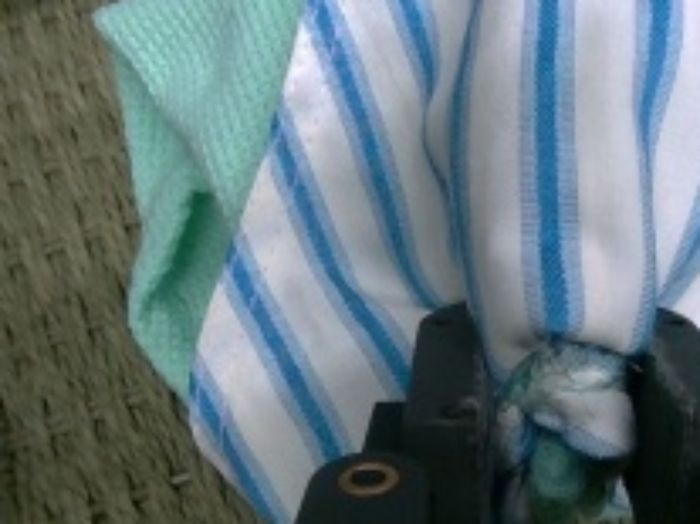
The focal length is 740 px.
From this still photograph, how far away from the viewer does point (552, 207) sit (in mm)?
83

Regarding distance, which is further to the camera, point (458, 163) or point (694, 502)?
point (458, 163)

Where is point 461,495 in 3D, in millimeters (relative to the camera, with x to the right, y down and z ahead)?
(11, 24, 73)

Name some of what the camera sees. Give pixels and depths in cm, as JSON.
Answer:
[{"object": "cloths", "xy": [556, 420], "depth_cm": 8.4}]

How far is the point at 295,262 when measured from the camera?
0.11 meters

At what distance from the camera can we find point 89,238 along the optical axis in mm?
225

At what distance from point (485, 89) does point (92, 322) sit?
0.16 m

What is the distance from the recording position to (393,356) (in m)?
0.10

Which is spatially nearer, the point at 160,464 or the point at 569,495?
the point at 569,495

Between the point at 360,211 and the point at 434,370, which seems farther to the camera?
the point at 360,211

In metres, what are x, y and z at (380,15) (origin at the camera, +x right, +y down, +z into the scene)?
(0.005, -0.034, 0.106)

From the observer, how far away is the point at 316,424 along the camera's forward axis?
0.11 meters

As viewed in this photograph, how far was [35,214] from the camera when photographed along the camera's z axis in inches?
9.08

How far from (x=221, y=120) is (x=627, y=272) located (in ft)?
0.21

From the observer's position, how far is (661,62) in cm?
8.7

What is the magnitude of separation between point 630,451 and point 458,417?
24 mm

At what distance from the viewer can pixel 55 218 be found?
0.23 m

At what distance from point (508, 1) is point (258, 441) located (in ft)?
0.22
